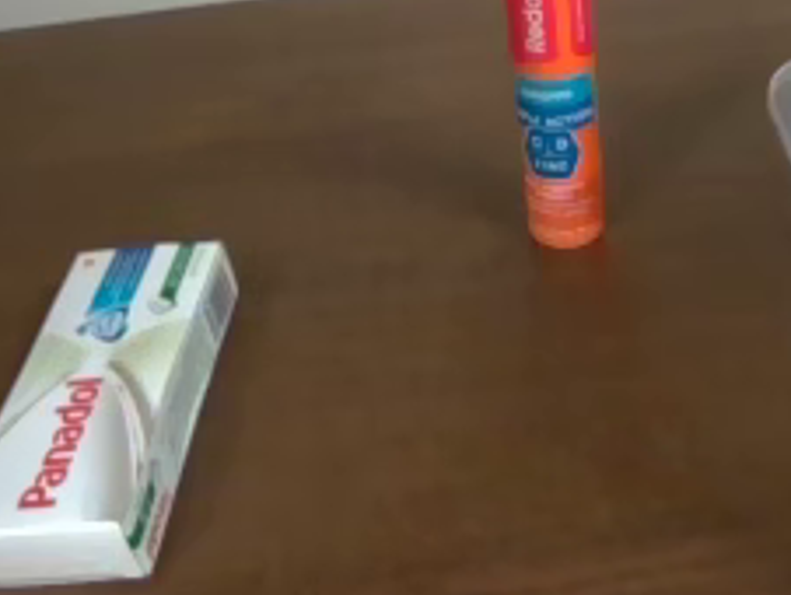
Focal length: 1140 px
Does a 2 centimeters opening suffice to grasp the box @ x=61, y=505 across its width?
no
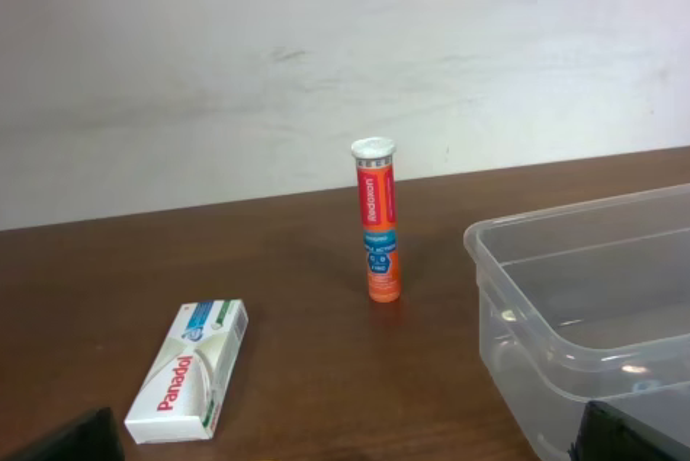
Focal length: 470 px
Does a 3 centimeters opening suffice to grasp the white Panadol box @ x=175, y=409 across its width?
no
